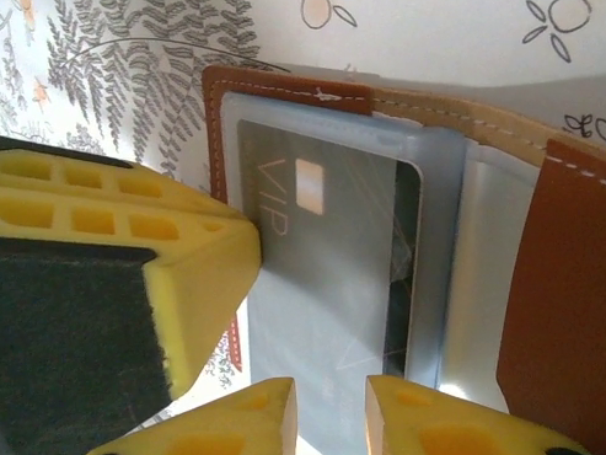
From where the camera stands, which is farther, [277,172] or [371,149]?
[277,172]

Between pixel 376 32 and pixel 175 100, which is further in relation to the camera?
pixel 175 100

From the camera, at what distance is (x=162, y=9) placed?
14.3 centimetres

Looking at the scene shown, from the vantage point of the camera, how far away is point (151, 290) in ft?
0.29

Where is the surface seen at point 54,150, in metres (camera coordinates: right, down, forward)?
(-0.061, -0.019, 0.119)

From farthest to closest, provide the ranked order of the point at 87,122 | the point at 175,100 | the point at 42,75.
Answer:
the point at 42,75 → the point at 87,122 → the point at 175,100

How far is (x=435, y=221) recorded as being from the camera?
8.5 centimetres

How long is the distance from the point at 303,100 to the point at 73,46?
0.14 metres

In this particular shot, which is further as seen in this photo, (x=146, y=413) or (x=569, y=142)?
(x=146, y=413)

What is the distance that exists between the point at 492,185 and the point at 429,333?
3.2cm

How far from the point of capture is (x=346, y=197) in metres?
0.09

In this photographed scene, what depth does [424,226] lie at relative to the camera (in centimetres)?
8.4

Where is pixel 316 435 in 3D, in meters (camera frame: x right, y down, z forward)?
(0.004, 0.057, 0.133)

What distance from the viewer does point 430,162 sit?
8.0 centimetres

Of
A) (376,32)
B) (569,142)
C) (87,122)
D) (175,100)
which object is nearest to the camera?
(569,142)

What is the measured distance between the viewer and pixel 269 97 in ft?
0.37

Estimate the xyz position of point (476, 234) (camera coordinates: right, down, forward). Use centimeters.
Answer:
(3.2, 0.1, 8.8)

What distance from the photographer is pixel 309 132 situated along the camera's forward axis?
97mm

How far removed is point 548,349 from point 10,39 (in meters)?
0.28

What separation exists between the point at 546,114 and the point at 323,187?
43 millimetres

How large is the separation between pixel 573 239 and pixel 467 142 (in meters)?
0.03

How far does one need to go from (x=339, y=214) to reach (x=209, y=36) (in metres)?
0.07

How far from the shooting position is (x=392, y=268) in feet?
0.30
